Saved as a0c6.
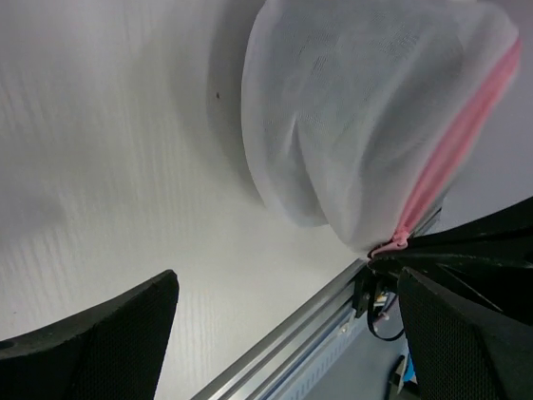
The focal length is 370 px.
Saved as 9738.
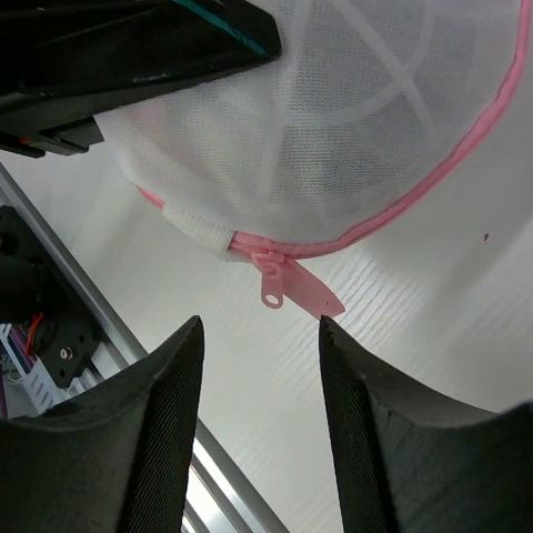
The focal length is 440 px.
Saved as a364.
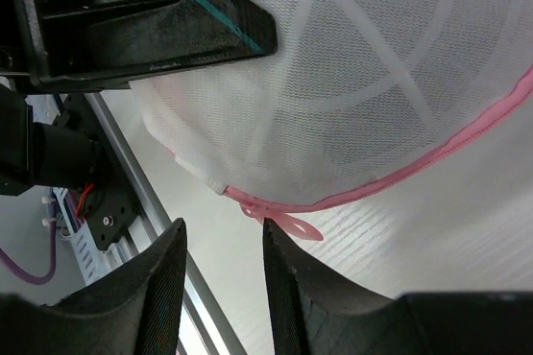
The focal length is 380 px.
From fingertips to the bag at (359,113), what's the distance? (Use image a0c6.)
8.9 centimeters
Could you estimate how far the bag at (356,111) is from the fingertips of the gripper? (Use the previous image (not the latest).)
7.7 centimeters
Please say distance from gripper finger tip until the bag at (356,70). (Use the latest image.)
7.5 centimeters
